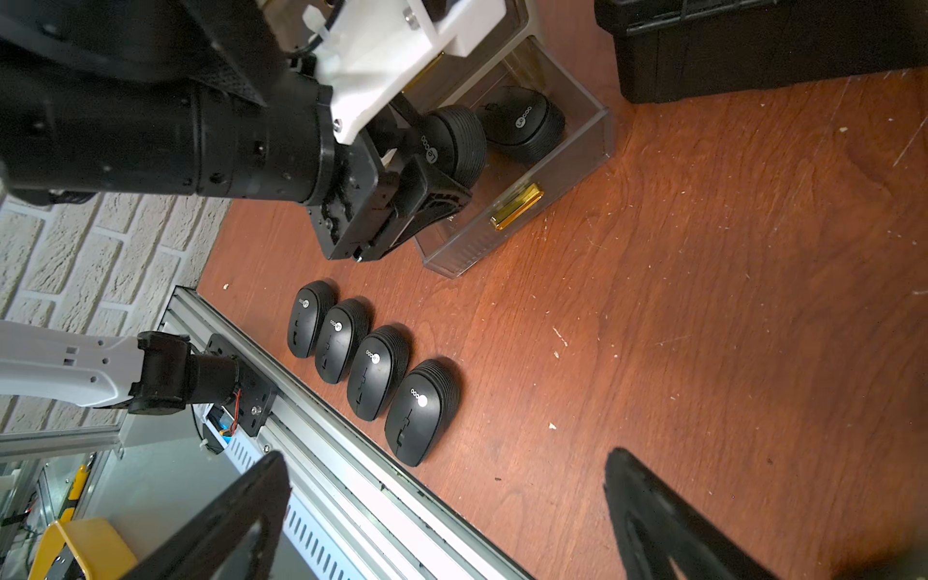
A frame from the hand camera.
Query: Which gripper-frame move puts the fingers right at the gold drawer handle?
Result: Should be 0.066 metres to the right, 0.027 metres up and 0.221 metres forward.
